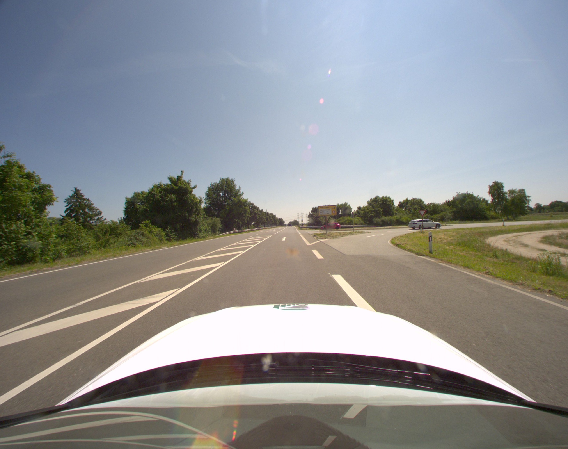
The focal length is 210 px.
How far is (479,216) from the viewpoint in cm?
5967

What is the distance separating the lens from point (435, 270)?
262 inches

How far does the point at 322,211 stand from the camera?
26539mm

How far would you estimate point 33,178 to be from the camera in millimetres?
11907

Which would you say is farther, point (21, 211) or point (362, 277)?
point (21, 211)

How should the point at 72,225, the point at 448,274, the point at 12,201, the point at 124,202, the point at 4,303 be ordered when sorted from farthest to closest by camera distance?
the point at 124,202 > the point at 72,225 > the point at 12,201 > the point at 448,274 > the point at 4,303

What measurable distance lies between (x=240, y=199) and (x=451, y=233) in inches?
1410

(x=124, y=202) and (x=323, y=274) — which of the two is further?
(x=124, y=202)

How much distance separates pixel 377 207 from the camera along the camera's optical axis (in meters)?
68.4

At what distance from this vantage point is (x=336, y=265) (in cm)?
756

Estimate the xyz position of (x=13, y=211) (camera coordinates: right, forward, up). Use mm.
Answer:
(-13235, 10252, 538)

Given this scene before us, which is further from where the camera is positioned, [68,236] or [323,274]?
[68,236]

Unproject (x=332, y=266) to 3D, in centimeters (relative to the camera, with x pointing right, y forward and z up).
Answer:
(154, 744, -151)

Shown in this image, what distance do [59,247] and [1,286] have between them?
25.9 feet

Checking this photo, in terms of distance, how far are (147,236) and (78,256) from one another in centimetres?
878

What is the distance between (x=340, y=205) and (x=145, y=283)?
74.9 m

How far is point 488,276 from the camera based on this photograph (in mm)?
5778

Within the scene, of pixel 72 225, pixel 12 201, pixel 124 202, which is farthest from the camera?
pixel 124 202

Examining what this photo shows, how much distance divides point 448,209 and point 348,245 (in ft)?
237

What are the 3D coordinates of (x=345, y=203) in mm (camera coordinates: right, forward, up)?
(20857, 76764, 7191)

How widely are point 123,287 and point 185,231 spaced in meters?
23.5

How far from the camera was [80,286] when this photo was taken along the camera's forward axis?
5.57 meters

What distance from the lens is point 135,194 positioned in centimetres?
4307
